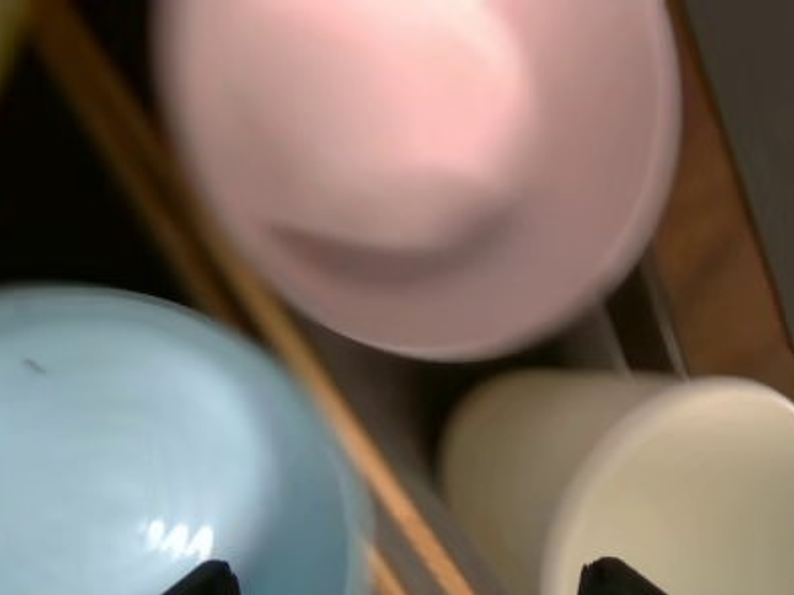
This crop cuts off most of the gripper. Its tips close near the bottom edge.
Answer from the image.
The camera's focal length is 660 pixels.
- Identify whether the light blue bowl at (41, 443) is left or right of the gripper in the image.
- left
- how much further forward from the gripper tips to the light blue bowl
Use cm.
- around 7.0 cm
